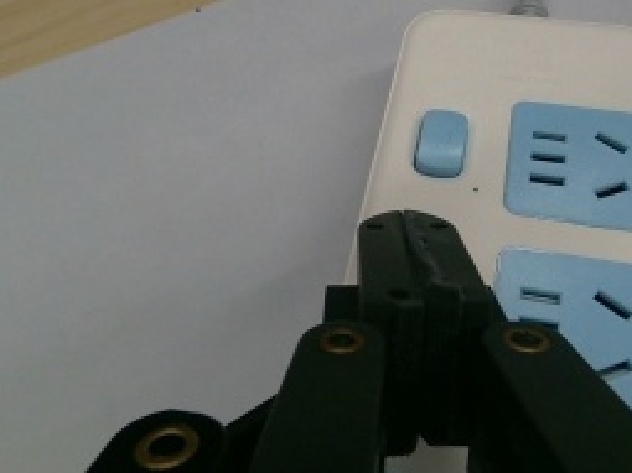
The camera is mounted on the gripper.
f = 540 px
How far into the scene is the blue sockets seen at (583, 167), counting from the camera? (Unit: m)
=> 0.121 m
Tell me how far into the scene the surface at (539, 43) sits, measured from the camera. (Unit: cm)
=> 14.2 cm
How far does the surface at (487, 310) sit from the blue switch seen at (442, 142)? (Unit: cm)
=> 6.2 cm
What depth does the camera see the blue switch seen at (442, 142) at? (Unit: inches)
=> 5.0 in
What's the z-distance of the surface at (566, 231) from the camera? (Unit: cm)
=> 11.3 cm
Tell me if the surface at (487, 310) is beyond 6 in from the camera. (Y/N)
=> N
